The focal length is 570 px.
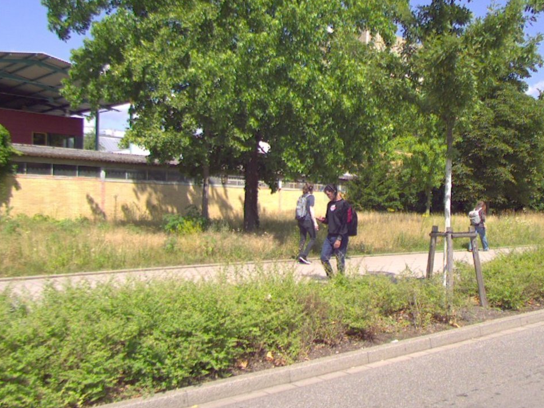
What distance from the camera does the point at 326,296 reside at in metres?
7.23

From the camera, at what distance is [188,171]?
792 inches

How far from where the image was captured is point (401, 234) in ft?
57.0

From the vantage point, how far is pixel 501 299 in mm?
8321

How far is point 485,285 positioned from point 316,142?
6.20 meters

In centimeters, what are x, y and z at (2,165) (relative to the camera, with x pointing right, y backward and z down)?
(-988, -2195, -135)

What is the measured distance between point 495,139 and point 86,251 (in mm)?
22334

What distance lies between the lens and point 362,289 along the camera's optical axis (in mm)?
7537

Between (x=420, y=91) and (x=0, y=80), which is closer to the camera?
(x=420, y=91)

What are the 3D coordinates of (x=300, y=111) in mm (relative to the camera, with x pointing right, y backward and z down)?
(742, -14561, -2264)

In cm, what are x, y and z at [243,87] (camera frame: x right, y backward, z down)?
(-61, -1291, -252)

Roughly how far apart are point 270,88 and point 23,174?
45.1 feet

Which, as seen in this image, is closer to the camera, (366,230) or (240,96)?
(240,96)

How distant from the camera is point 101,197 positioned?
82.0 feet

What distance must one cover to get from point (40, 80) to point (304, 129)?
36110mm

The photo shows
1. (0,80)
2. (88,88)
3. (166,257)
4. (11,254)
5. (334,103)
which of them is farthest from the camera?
(0,80)

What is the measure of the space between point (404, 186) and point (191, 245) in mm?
29807

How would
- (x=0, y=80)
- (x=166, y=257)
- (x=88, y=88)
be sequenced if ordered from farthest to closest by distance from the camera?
(x=0, y=80) → (x=88, y=88) → (x=166, y=257)

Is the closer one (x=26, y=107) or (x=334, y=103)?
(x=334, y=103)

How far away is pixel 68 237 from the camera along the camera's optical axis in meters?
12.7

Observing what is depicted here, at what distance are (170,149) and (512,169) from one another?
937 inches

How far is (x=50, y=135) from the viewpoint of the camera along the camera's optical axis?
2102 inches

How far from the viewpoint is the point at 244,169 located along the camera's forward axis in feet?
67.7
